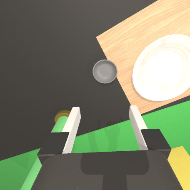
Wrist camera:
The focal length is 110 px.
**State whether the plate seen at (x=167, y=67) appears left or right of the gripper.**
Right

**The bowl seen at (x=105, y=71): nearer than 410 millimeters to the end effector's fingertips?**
Yes

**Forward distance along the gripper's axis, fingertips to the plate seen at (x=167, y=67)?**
0.22 meters

